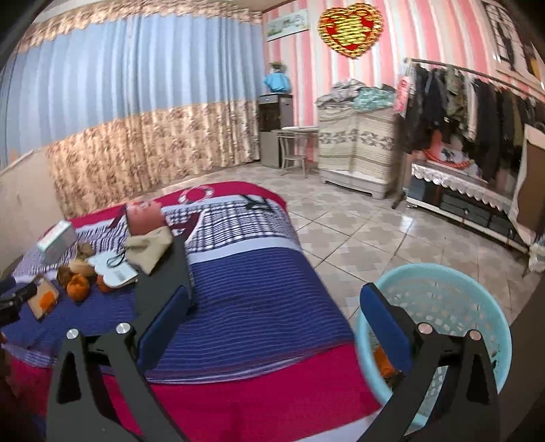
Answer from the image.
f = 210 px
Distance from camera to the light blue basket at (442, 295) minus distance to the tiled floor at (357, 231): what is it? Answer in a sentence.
My estimate is -1.05 meters.

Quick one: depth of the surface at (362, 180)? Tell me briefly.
Close to 1.78 meters.

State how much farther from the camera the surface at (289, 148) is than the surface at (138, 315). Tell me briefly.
Roughly 2.41 meters.

